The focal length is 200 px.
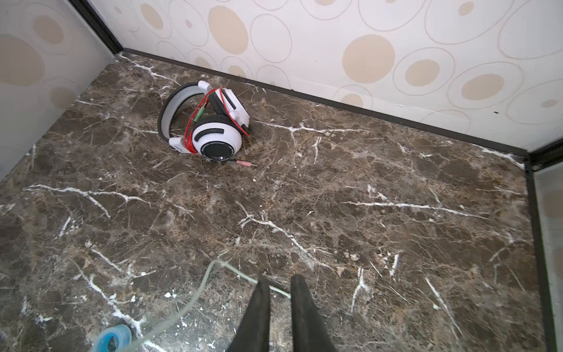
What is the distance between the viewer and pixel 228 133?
15.11 inches

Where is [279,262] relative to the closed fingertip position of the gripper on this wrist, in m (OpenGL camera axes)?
(-0.003, -0.104, -0.272)

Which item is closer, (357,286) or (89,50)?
(357,286)

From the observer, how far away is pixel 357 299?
33.9 centimetres

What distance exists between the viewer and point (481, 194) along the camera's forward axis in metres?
0.398

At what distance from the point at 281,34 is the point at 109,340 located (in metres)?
0.632

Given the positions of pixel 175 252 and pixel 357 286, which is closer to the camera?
pixel 357 286

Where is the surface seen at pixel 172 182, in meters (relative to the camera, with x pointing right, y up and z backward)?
(-0.241, -0.018, -0.439)

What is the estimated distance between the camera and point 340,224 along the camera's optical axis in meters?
0.388

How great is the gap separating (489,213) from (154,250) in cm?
65.5

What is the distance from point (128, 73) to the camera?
1.895 ft

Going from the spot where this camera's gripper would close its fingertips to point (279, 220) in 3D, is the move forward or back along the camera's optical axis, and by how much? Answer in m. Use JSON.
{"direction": "forward", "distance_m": 0.302}

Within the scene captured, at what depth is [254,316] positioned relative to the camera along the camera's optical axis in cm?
6.8

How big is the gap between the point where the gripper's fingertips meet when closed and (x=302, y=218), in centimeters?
30.7

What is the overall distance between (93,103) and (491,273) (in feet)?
3.165

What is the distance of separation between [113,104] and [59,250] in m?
0.349

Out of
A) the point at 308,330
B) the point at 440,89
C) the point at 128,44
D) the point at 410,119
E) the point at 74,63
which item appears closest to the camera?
the point at 308,330

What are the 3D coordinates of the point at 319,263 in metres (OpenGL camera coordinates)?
(0.070, -0.155, -0.363)

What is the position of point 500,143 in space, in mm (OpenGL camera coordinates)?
(509, 66, -458)

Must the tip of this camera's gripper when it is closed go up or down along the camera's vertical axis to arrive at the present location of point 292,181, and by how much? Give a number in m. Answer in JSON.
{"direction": "up", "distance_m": 0.034}

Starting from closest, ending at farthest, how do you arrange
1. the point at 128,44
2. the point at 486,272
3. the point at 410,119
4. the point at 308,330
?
the point at 308,330 → the point at 486,272 → the point at 410,119 → the point at 128,44

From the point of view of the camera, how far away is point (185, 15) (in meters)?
0.482

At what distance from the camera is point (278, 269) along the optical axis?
1.187 feet

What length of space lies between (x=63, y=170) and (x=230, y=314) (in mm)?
500

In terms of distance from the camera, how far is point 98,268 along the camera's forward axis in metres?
0.376

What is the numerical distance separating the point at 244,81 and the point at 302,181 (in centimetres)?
31.9

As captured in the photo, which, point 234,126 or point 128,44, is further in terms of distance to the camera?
point 128,44
